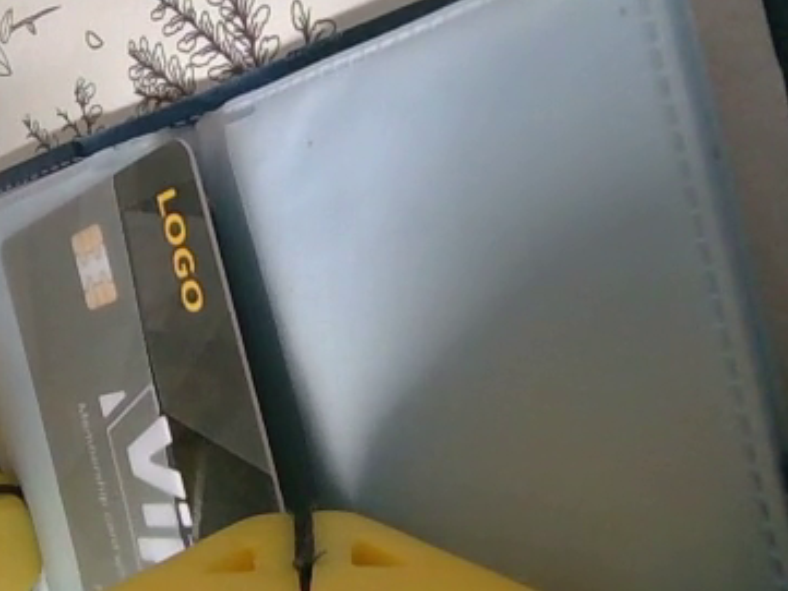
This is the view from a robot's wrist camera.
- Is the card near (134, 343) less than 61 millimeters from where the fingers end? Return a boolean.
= True
